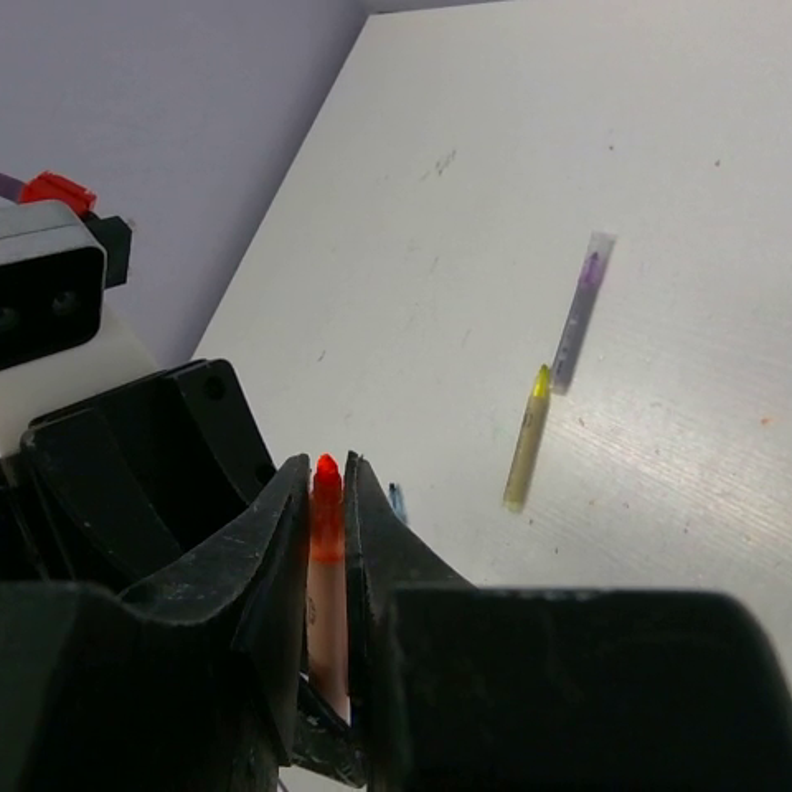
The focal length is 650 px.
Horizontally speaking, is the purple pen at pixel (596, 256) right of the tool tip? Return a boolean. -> True
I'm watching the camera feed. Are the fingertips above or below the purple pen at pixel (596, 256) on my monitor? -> Below
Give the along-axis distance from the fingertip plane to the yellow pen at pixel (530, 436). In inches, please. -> Approximately 7 inches
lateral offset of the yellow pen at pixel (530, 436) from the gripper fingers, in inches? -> Right 5 inches
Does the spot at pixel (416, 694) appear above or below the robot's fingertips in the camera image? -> Below
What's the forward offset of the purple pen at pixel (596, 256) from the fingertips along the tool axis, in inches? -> Approximately 12 inches
